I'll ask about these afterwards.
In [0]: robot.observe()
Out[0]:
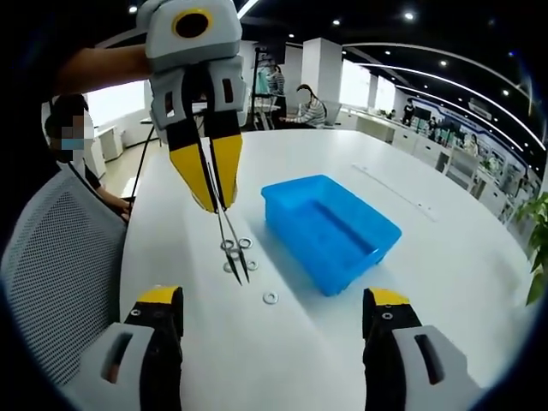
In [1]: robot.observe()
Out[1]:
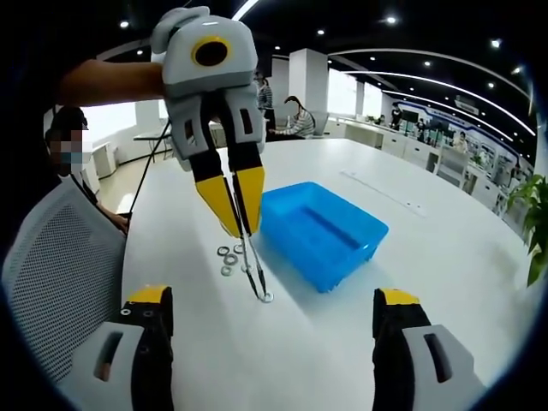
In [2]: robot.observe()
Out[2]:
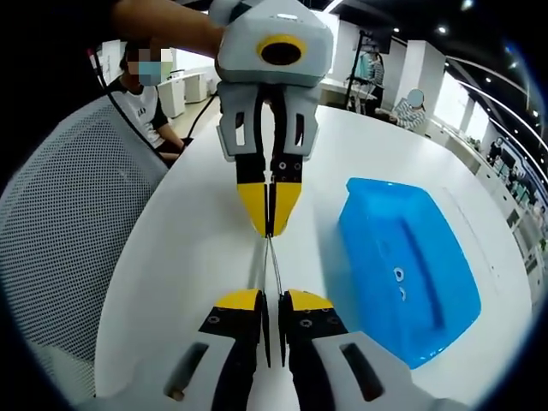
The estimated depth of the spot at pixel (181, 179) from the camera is 22.4 cm.
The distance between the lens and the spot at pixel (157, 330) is 9.7 cm.
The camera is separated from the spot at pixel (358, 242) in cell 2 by 14.2 cm.
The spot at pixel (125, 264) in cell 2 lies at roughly 12.9 cm from the camera.
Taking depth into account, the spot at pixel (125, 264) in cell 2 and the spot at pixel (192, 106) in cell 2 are 402.7 cm apart.
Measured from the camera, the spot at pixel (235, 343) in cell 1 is 13.5 cm away.
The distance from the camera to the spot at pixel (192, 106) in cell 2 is 308.2 cm.
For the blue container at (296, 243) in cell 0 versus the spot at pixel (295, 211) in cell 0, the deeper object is the spot at pixel (295, 211) in cell 0.
